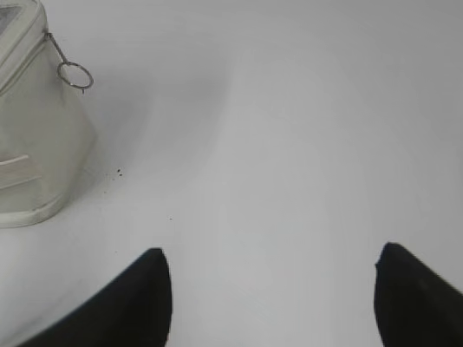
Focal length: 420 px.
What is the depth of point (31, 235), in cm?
37.9
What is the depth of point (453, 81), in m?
0.52
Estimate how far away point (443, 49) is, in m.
0.55
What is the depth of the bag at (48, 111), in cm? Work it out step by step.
Physical span ≈ 16.7 cm
Edges: (48, 25), (48, 218)
Apparent span = 218 − 25 = 193 px
Depth = focal length × physical span ÷ apparent span = 420 × 16.7 ÷ 193 = 36.3 cm
